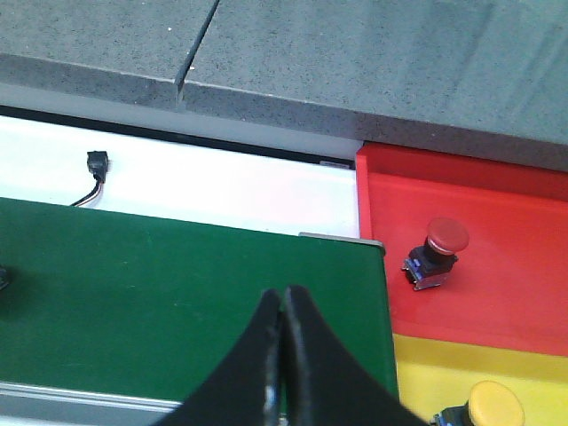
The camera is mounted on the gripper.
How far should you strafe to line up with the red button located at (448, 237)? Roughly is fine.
15 cm to the right.
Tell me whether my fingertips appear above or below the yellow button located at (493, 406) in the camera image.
Above.
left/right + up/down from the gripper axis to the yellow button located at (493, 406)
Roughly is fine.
14 cm to the right; 17 cm down.
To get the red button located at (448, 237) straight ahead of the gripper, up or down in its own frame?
Down.
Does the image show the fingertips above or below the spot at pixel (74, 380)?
Above.
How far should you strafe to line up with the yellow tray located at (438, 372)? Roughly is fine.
13 cm to the right.
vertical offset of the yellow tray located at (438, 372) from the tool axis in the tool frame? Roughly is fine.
21 cm down.
